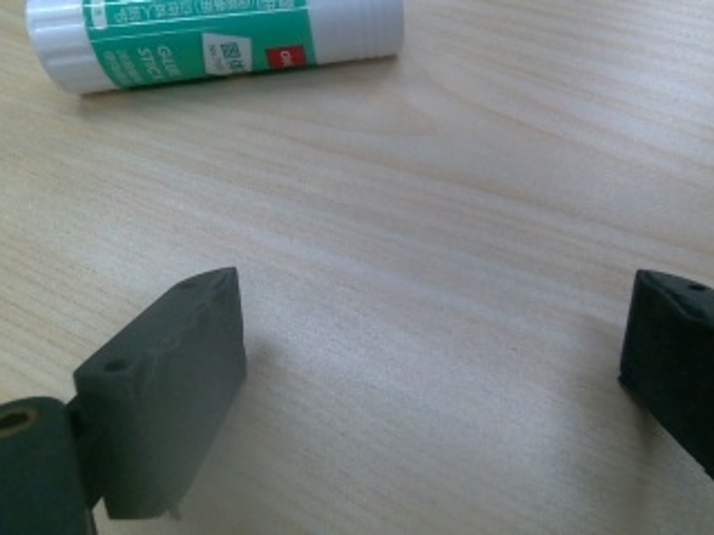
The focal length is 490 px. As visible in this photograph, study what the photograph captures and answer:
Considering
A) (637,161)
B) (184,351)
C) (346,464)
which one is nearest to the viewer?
(184,351)

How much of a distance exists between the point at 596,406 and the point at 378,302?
0.167ft

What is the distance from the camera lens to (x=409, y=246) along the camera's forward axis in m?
0.117

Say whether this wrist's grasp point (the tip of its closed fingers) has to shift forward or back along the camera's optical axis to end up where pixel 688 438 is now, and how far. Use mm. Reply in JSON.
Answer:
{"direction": "back", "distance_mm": 40}

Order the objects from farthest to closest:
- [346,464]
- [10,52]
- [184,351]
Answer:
1. [10,52]
2. [346,464]
3. [184,351]

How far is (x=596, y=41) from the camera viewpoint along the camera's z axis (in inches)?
5.81

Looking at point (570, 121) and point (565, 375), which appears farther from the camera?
point (570, 121)

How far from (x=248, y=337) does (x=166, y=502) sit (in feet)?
0.157

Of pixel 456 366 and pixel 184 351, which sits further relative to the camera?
pixel 456 366

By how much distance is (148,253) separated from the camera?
0.395ft

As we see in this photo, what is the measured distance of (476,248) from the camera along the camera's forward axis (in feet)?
0.377

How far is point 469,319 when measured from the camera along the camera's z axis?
0.350 ft

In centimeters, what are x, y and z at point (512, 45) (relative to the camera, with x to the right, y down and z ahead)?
(4.9, -7.0, 14.8)

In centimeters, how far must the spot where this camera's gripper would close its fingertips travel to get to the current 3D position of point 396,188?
3.1

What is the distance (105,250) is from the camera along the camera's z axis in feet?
0.399

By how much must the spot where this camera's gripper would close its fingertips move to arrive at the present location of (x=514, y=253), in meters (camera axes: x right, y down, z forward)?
(0.021, -0.010, 0.002)

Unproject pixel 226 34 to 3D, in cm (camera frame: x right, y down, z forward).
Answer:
(-3.4, -6.2, 13.1)

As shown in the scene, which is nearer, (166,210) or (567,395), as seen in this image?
(567,395)

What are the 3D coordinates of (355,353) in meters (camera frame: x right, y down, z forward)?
(0.000, 0.019, 0.105)

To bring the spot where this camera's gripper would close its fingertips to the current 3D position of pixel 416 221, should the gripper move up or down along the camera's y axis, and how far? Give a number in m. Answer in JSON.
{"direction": "up", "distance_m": 0.018}

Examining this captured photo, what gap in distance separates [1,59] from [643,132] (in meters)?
0.194

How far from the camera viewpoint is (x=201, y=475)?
95 mm

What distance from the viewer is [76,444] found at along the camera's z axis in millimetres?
56

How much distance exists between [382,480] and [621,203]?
0.088 metres

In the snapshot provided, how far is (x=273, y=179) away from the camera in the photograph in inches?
5.07

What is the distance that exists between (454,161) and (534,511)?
3.32 inches
